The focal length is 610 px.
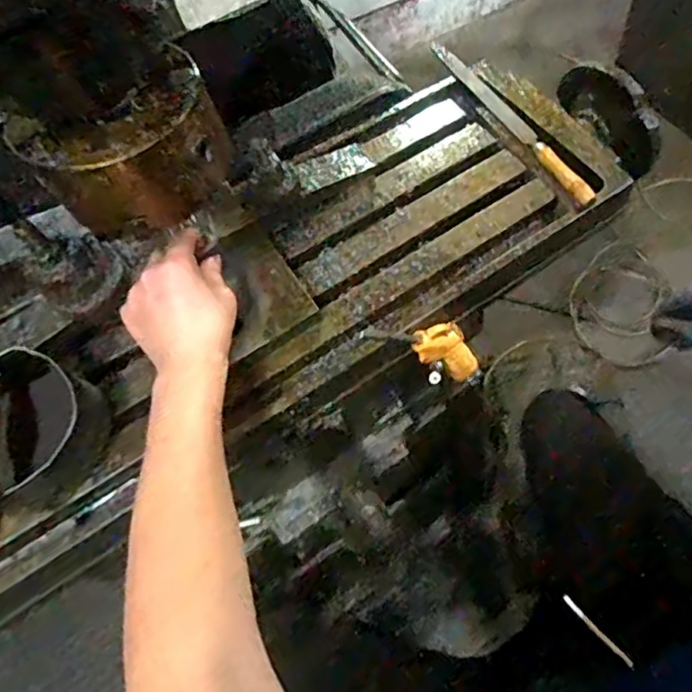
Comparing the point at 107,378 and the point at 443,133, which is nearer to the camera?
the point at 107,378

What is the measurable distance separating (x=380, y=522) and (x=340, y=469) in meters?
0.068

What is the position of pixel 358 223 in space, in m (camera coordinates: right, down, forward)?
(0.013, -0.120, 0.584)

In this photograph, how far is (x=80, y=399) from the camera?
1.749 feet

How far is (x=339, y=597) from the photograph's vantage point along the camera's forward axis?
0.648m

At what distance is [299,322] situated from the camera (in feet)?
1.759

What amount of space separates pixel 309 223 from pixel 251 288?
8.6cm

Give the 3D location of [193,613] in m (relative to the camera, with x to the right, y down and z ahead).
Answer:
(-0.070, 0.125, 0.332)

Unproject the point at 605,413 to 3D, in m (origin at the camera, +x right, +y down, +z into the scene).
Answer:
(0.516, 0.133, 1.186)

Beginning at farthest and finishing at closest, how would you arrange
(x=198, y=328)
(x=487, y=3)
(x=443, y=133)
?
(x=487, y=3)
(x=443, y=133)
(x=198, y=328)

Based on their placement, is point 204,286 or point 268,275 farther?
point 268,275

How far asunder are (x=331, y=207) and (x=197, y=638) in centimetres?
38.6

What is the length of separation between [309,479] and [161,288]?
0.941 ft

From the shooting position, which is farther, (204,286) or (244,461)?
(244,461)

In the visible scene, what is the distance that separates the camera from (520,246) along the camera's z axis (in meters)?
0.550

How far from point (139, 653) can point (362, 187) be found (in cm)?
42.0

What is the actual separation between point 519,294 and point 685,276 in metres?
0.954

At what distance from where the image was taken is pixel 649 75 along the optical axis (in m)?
1.769

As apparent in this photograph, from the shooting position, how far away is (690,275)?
202.8 centimetres

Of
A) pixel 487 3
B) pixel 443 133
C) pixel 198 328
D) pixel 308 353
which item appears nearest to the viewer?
pixel 198 328

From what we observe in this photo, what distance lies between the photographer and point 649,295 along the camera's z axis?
1453 mm

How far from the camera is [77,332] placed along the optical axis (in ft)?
1.793

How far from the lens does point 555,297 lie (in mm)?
1485
